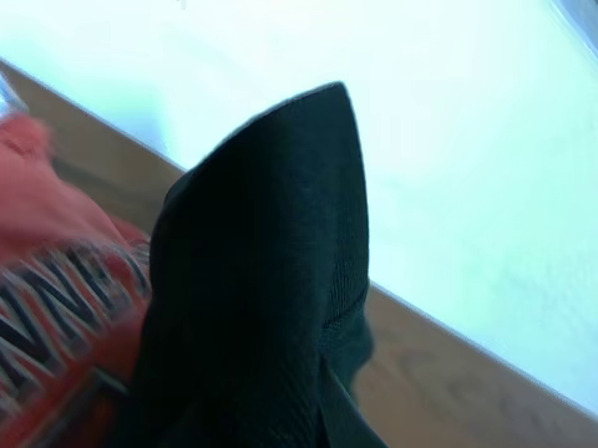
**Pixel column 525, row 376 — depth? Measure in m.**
approx. 0.781 m

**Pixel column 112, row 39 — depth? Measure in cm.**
approx. 35.1 cm

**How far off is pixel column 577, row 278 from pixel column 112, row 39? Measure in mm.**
approx. 629 mm

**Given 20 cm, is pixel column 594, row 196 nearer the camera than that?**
no

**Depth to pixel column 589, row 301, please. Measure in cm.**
approx. 60.0 cm

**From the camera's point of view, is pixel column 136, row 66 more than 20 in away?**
no

